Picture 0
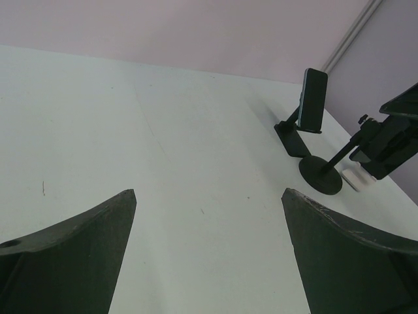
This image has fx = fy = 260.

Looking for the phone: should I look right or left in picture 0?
right
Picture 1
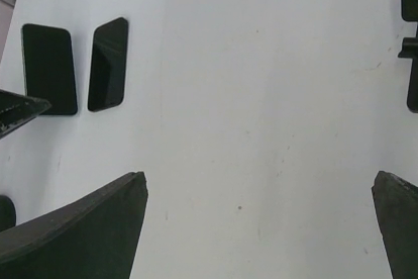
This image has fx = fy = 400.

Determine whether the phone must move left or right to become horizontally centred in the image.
right
